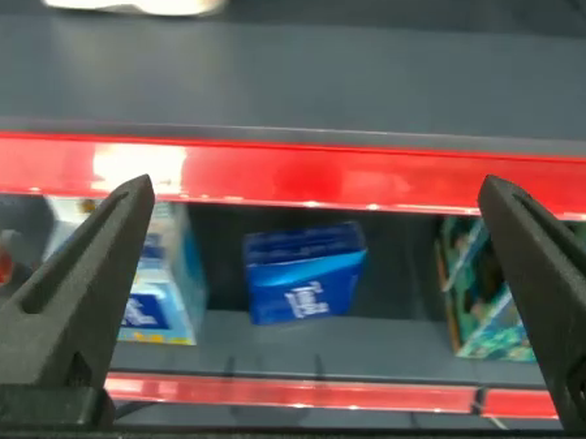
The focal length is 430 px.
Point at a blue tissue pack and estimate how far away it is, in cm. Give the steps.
Position in the image: (304, 262)
Opposite edges: (248, 280), (361, 267)
Span in the image = sqrt((361 - 248)**2 + (280 - 267)**2) = 114 px
True span ~ 14.5 cm
Distance = focal length * true span / span in the image = 430 * 14.5 / 114 = 54.7 cm
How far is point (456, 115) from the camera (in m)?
0.268
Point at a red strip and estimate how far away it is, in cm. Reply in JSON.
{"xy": [509, 404], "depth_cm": 58.2}
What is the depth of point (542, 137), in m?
0.253
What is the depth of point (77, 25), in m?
0.350
